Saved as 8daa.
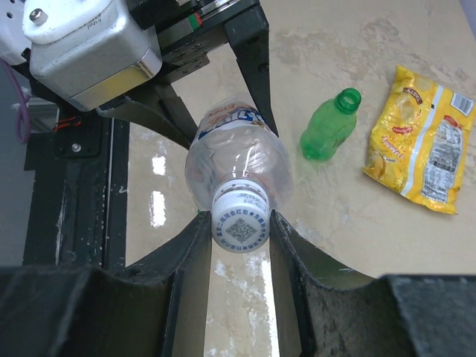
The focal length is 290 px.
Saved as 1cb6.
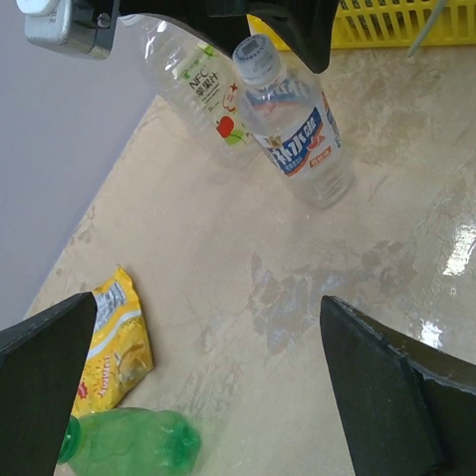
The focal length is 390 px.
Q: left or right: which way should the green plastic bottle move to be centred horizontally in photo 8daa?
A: left
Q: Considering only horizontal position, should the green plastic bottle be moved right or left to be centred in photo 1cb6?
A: right
